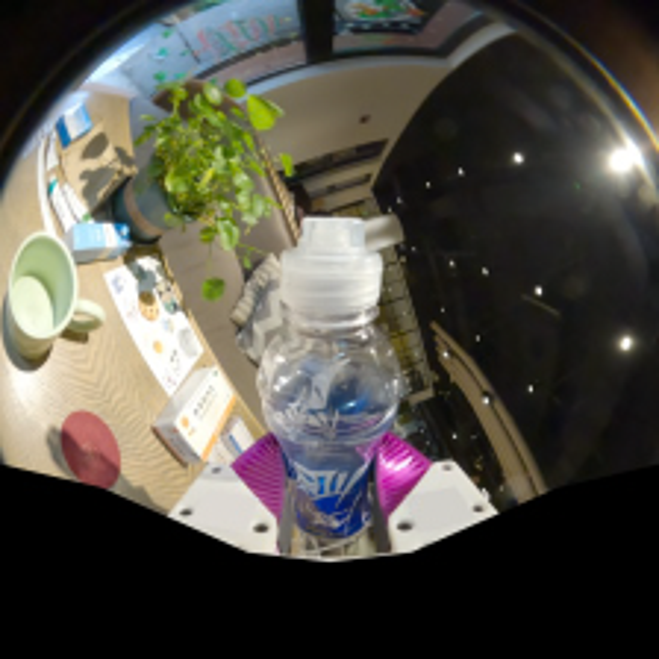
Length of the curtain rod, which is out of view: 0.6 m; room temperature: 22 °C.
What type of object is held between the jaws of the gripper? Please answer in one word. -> Bottle
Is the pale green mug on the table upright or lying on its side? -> It is upright.
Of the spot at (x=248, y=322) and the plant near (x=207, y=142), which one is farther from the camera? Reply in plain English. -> It's the spot at (x=248, y=322).
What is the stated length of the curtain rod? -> 0.6 m
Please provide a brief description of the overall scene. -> A gripper with purple pads holds a clear plastic object with a blue label in an indoor space. To the left, a wooden table carries a pale green mug, a leafy green plant, small boxes and a printed sheet. Bright points of light appear against a dark area on the right.
